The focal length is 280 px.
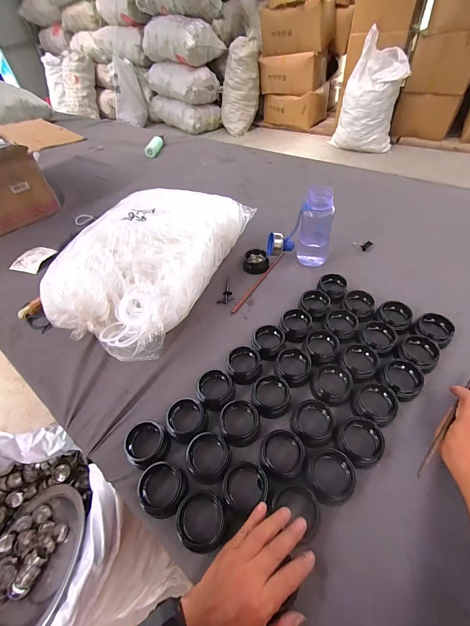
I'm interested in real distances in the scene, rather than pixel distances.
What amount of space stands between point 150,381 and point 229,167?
987 millimetres

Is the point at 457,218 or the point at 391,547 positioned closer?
the point at 391,547

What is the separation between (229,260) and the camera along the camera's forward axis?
731mm

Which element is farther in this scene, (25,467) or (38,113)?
(38,113)

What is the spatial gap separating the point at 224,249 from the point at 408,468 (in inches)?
21.23

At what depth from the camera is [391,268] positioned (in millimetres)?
686

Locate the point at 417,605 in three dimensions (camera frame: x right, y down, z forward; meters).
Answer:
(0.204, 0.327, 0.312)

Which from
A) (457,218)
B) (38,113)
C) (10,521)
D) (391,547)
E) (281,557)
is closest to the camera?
(281,557)

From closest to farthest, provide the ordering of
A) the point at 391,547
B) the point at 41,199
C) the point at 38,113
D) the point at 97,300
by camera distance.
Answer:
the point at 391,547
the point at 97,300
the point at 41,199
the point at 38,113

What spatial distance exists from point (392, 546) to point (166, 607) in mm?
272

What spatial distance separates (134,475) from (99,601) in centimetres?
56.4

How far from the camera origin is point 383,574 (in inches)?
13.01

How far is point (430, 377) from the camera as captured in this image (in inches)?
19.46

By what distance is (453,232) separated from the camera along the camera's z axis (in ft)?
2.566

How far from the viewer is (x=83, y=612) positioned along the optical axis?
59.2cm

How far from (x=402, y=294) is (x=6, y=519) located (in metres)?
1.129

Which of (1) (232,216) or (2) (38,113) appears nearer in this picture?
(1) (232,216)

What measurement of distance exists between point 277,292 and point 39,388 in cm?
52.3

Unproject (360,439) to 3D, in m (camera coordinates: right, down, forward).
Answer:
(0.192, 0.194, 0.429)

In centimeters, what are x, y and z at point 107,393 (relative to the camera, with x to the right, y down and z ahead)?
(-23.0, 14.6, 50.3)

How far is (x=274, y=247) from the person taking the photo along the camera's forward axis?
66.6 centimetres

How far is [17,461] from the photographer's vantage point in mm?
720

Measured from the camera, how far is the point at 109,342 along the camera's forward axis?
1.641ft
